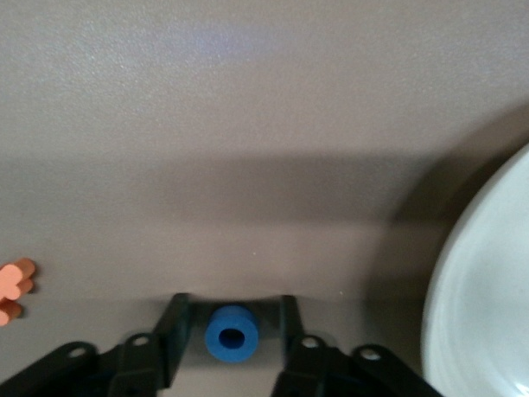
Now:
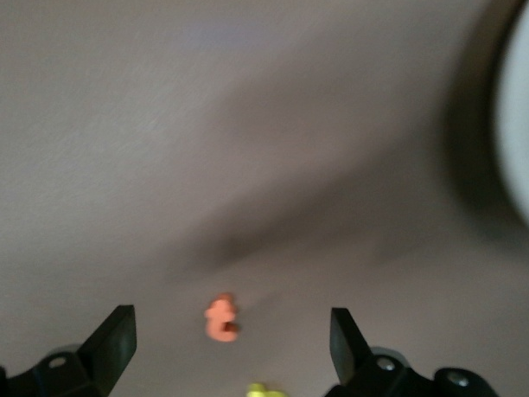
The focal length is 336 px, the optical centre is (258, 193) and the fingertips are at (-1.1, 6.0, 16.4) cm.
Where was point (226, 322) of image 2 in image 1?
[7, 298]
